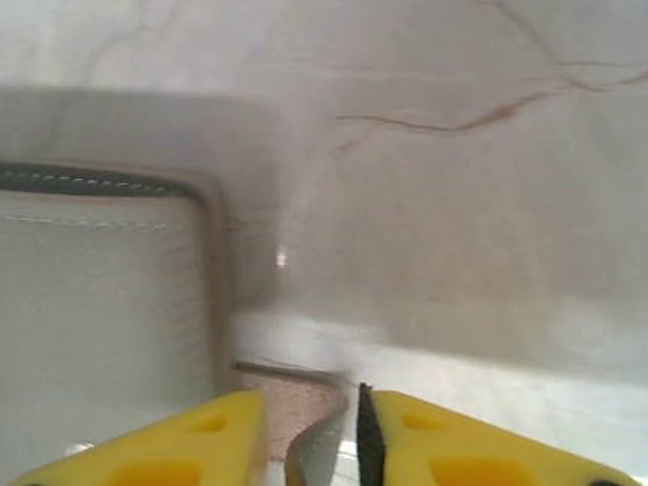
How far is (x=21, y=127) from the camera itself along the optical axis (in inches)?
4.18

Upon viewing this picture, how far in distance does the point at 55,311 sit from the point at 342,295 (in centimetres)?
4.9

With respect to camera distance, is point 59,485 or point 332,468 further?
point 332,468

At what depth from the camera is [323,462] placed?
114 millimetres

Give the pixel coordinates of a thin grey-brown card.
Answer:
[300, 476]

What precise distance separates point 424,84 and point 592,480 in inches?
2.14

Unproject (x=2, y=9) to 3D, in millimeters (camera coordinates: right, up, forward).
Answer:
(-55, 40, 96)

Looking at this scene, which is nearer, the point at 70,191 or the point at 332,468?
the point at 70,191

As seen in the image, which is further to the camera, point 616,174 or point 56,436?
point 56,436

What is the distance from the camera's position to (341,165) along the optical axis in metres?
0.095

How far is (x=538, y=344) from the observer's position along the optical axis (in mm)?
101

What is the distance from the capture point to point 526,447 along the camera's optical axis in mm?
72

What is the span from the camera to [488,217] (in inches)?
3.67

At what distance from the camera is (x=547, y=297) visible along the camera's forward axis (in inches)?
3.82

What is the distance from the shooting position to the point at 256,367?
0.388 ft

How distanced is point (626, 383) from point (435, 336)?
0.032 meters

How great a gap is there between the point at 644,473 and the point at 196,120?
3.88 inches

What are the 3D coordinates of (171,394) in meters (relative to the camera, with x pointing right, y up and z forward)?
(-0.026, -0.026, 0.103)
